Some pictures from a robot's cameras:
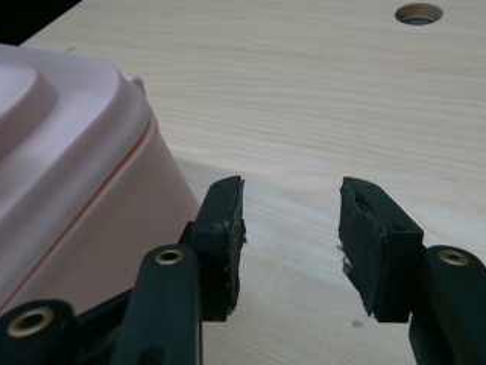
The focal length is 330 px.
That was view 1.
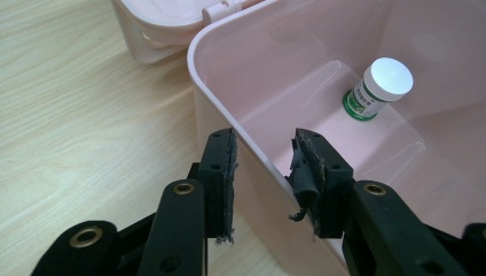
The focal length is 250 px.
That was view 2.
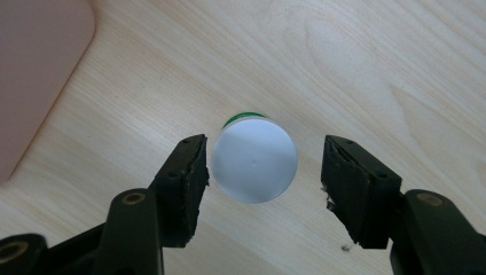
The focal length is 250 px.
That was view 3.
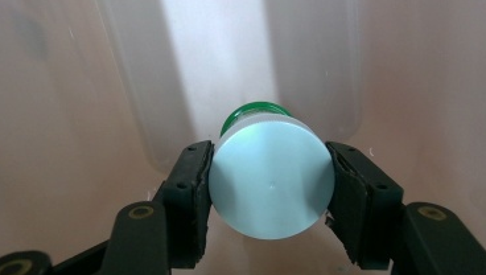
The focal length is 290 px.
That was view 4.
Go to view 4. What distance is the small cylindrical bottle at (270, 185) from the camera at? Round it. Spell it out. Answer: nine centimetres
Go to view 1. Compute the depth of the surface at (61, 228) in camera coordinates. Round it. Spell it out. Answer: ten centimetres
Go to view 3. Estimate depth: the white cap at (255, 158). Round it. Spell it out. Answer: eleven centimetres
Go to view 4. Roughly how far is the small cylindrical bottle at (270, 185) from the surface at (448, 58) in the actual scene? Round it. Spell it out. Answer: sixteen centimetres
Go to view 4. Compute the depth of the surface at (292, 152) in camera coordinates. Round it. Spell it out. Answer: nine centimetres
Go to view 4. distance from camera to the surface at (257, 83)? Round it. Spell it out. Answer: seventeen centimetres
